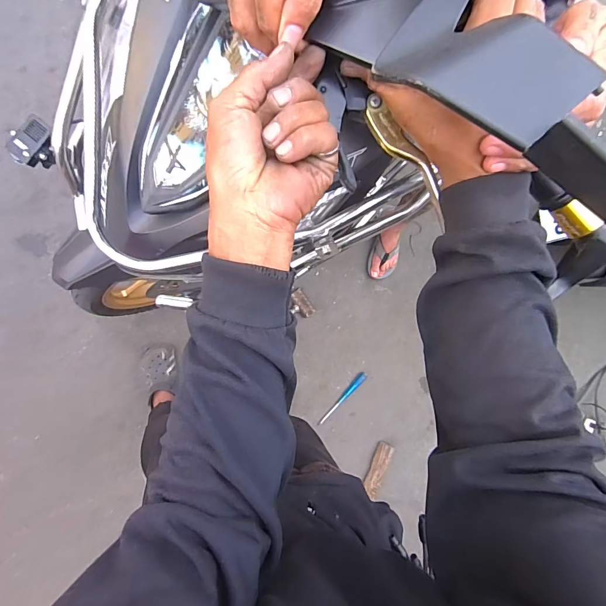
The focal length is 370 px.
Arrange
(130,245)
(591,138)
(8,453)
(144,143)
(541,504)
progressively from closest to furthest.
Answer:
(591,138) < (541,504) < (144,143) < (130,245) < (8,453)

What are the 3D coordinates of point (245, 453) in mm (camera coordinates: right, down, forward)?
(-38, 98, 244)

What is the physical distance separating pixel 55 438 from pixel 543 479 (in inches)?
55.64

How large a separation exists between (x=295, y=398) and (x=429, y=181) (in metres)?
1.097

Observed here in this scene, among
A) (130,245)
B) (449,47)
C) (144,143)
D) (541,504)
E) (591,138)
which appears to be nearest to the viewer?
(591,138)

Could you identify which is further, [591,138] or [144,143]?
[144,143]

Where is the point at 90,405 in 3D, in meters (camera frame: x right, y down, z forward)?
(-0.714, 0.346, 1.261)

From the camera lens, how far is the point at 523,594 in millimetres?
210

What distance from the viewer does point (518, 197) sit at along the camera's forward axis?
27.4 cm

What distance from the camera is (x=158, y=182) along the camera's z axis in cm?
44.6

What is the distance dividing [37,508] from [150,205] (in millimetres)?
1286

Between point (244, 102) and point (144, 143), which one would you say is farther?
point (144, 143)

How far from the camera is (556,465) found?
0.238 metres

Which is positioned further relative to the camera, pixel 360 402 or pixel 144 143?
pixel 360 402

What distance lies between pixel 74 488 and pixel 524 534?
1.463 m

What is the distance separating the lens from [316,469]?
0.629 m

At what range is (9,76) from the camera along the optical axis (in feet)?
3.852

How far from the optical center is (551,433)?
0.240 meters

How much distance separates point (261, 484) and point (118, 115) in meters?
0.449

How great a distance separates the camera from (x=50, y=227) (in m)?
1.165

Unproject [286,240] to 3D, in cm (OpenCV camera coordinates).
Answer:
(-1.1, -4.2, 24.7)

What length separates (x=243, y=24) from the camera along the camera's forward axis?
10.13 inches

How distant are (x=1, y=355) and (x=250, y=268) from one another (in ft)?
4.176
